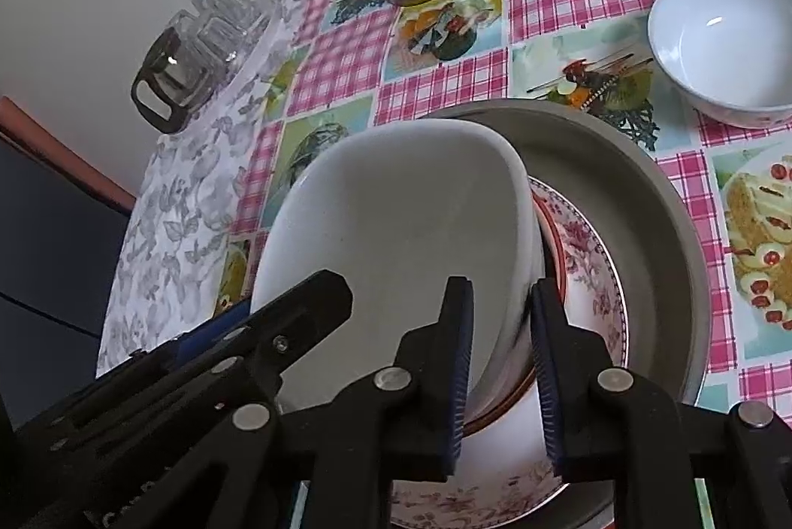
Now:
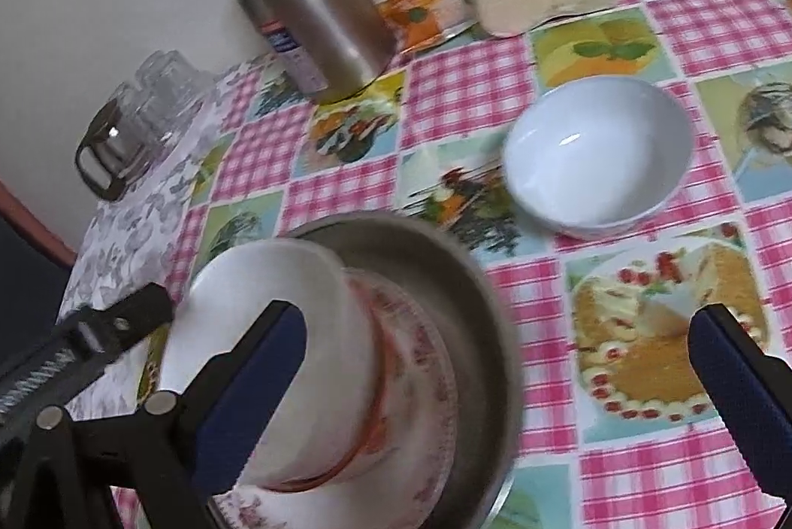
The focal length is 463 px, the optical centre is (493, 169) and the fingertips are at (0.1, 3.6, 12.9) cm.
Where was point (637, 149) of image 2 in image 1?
[785, 34]
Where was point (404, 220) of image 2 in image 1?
[546, 106]
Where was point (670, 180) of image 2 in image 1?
out of view
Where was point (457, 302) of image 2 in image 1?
[614, 199]
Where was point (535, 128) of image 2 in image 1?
[675, 9]
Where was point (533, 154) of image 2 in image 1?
[678, 36]
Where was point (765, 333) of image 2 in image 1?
out of view
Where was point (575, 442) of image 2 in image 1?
[735, 358]
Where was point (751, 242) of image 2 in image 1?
out of view
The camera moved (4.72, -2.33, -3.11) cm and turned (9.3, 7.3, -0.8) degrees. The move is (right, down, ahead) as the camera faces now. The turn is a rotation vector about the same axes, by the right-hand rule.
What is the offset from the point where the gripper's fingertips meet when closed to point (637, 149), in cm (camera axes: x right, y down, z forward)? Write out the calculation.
Match in image 1: (785, 34)
Lens distortion: too large to triangulate
Depth by eye ≈ 29.4 cm
Right of the camera ≈ 9.5 cm
Down from the camera ≈ -1.3 cm
Offset = (right, down, depth) - fingertips = (9.5, -1.3, 29.4) - (0.1, 3.6, 12.9) = (9.4, -4.9, 16.5) cm
Between the fingers? no
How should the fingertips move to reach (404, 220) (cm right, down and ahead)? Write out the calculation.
Match in image 1: (546, 106)
Lens distortion: small
Corrected for the turn = (546, 106) rotated by (-9.3, -7.3, 0.8) degrees = (487, 182)
Shift in x = 487 - 404 = 83 px
Pixels from centre = 487 - 493 = -6 px
Depth = (focal length · move right - pixels from centre · move ahead) / shift = (463 · 4.72 - (-6) · (-3.11)) / 83 = (2185.36 - 18.66) / 83 = 2166.7 / 83 = 26.1 cm
Right of the camera = (x - centre x) · depth / focal length = (404 - 493) · 26.1 / 463 = -5.0 cm
Down from the camera = (y - centre y) · depth / focal length = (220 - 169) · 26.1 / 463 = 2.9 cm
Offset = (right, down, depth) - fingertips = (-5.0, 2.9, 26.1) - (0.1, 3.6, 12.9) = (-5.1, -0.7, 13.2) cm
Between the fingers? no
